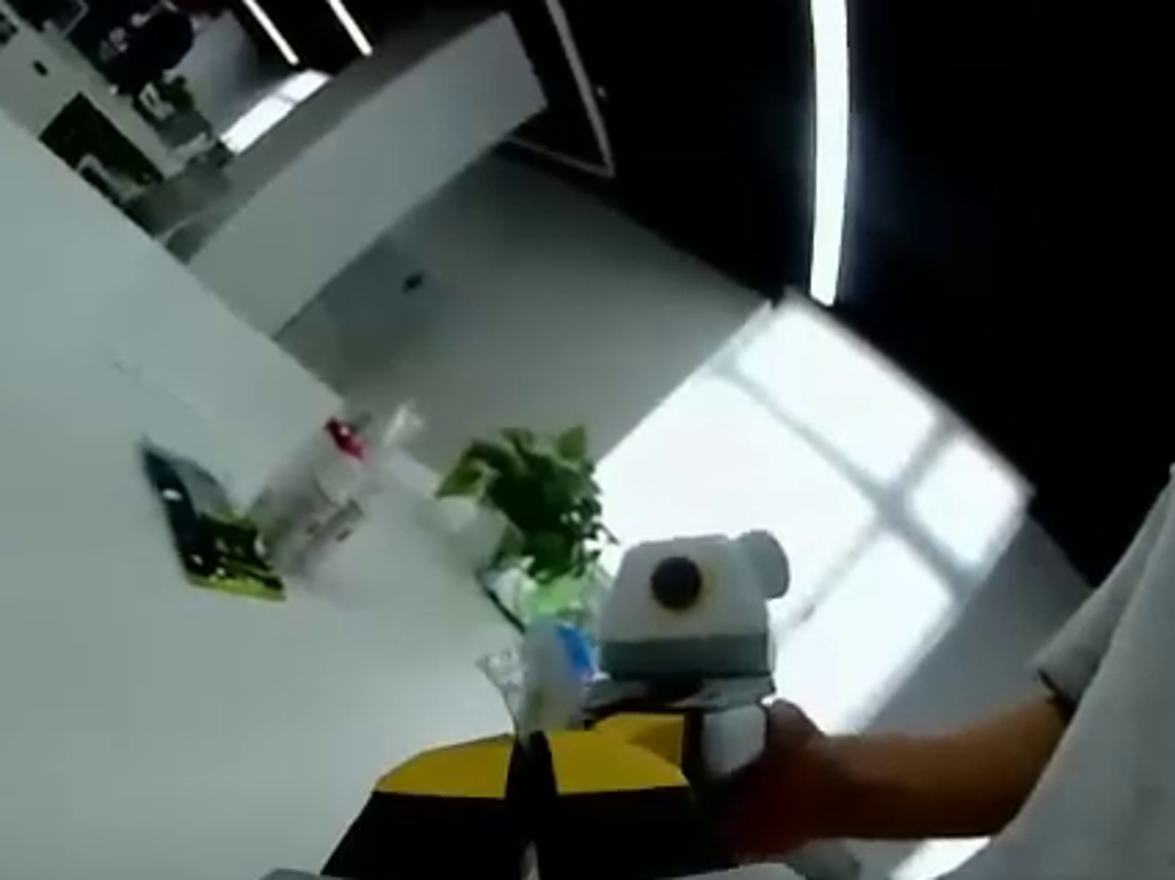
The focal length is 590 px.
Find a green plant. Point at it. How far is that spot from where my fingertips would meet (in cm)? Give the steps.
Where the fingertips would meet: at (506, 692), depth ≈ 12.4 cm
Green plant: at (536, 478), depth ≈ 121.9 cm
Forward = object depth - fingertip depth = 121.9 - 12.4 = 109.5 cm
Right of the fingertips ≈ 4.2 cm
Down from the fingertips ≈ -2.6 cm
Total distance = sqrt(forward^2 + right^2 + down^2) = sqrt(109.5^2 + 4.2^2 + (-2.6)^2) = 109.6 cm
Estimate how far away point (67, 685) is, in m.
0.199
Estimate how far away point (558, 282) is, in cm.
328.5
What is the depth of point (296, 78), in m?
4.834
